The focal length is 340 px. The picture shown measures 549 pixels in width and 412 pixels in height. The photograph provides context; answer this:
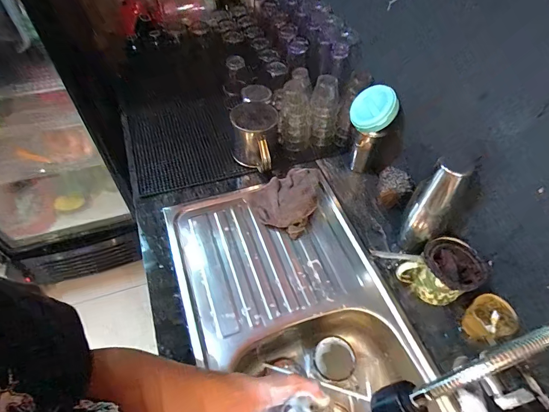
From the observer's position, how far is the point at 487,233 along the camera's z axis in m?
0.616

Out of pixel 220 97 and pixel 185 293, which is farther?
pixel 220 97

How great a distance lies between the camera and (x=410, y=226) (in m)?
0.702

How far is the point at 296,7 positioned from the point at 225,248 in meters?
0.766

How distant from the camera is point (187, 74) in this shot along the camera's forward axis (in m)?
1.253

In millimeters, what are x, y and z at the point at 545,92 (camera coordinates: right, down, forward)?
(380, -159, 472)

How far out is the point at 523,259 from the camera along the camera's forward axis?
0.576 metres

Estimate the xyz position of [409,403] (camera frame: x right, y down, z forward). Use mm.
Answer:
(146, 213, 364)

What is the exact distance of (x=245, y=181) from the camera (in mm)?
863

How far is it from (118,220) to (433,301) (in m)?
1.209

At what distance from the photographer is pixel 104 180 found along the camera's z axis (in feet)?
4.479

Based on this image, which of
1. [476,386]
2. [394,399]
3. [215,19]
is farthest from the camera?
[215,19]

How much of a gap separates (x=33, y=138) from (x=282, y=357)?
3.265ft

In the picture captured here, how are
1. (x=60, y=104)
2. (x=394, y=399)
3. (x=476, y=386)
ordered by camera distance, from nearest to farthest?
(x=394, y=399)
(x=476, y=386)
(x=60, y=104)

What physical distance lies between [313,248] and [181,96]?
3.004ft

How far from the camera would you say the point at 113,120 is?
1097mm

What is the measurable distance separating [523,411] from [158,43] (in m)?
1.337

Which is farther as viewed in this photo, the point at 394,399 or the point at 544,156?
the point at 544,156

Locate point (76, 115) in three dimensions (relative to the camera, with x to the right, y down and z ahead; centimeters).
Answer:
(-60.1, -27.4, 102.4)

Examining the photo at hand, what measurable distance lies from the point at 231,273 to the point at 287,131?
0.359 metres

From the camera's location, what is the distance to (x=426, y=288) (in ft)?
2.133

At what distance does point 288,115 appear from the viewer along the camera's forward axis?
82.1 centimetres

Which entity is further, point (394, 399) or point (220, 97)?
point (220, 97)
